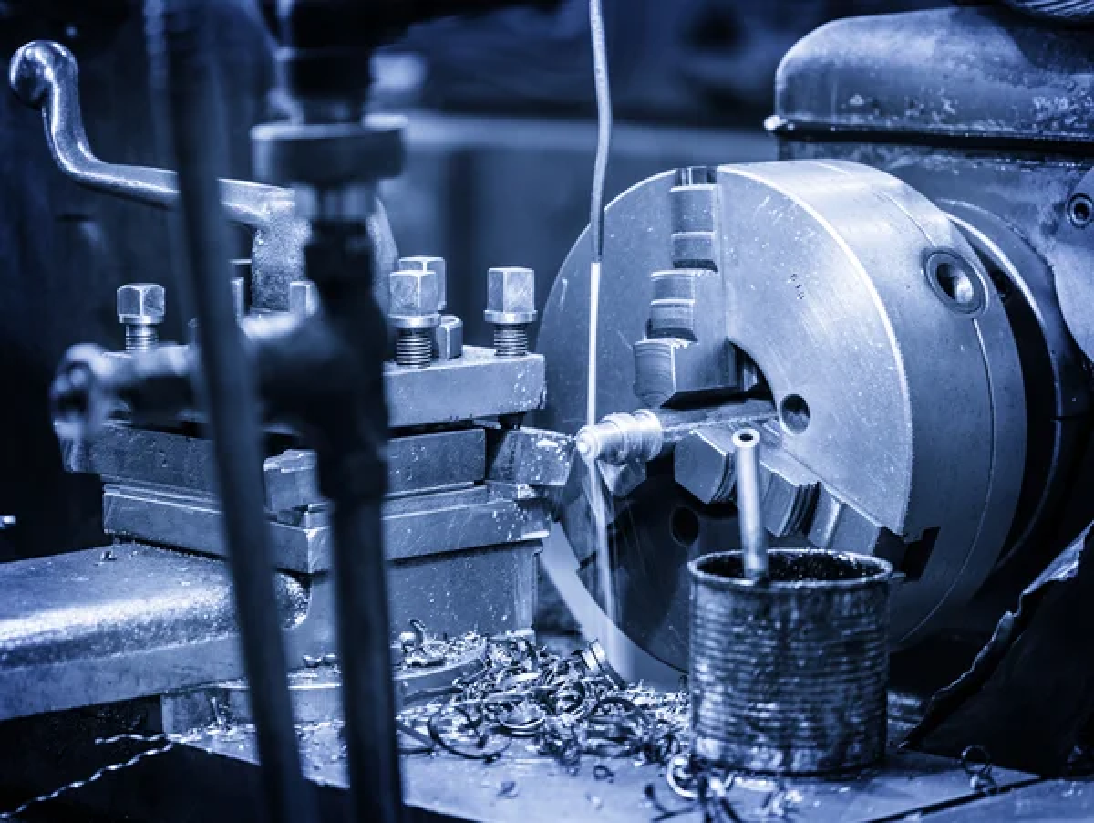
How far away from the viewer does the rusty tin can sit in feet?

3.9 ft

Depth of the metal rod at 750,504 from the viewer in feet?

3.9 ft

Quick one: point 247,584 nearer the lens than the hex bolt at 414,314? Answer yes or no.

Yes

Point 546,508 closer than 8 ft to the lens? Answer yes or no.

Yes

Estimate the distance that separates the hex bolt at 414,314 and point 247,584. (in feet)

1.5 ft

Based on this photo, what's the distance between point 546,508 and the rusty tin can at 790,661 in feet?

0.9 ft

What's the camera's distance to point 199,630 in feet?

4.4 ft

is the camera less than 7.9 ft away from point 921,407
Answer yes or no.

Yes

